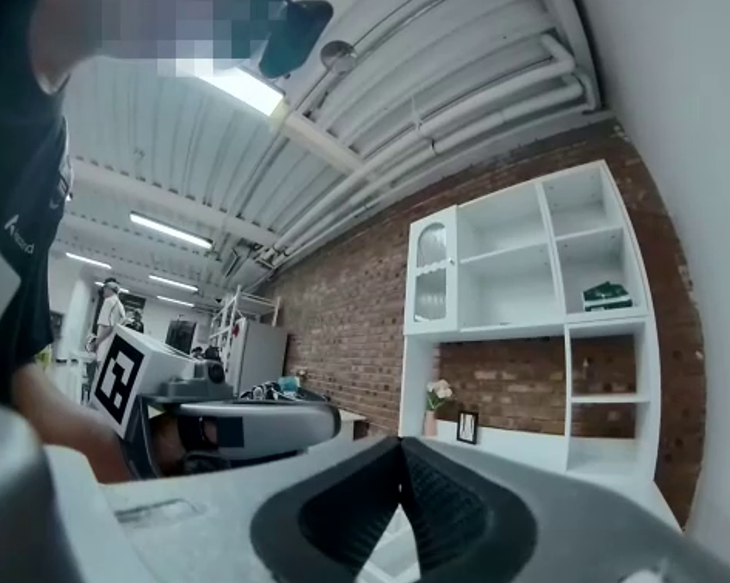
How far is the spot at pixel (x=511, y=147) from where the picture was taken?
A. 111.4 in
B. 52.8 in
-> B
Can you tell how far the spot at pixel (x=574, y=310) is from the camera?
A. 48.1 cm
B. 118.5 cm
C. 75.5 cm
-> C
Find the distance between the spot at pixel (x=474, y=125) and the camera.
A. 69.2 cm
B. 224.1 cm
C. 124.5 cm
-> C
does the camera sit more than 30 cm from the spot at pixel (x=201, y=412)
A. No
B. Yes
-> A
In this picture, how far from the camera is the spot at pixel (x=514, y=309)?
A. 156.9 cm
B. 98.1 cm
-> B
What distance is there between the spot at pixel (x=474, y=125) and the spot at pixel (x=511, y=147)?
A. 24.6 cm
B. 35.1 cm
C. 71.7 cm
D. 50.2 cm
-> B
